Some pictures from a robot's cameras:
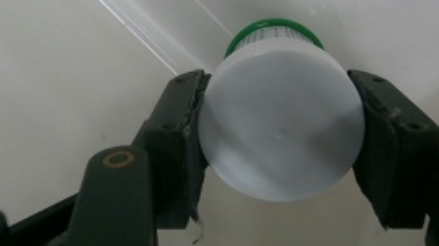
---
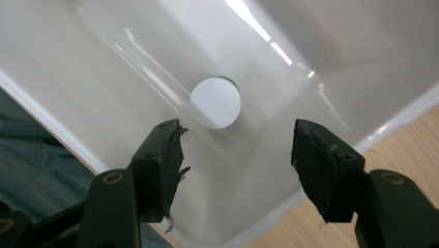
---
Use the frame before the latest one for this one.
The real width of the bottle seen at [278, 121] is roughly 0.041 m.
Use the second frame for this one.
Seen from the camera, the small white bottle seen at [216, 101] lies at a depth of 0.173 m.
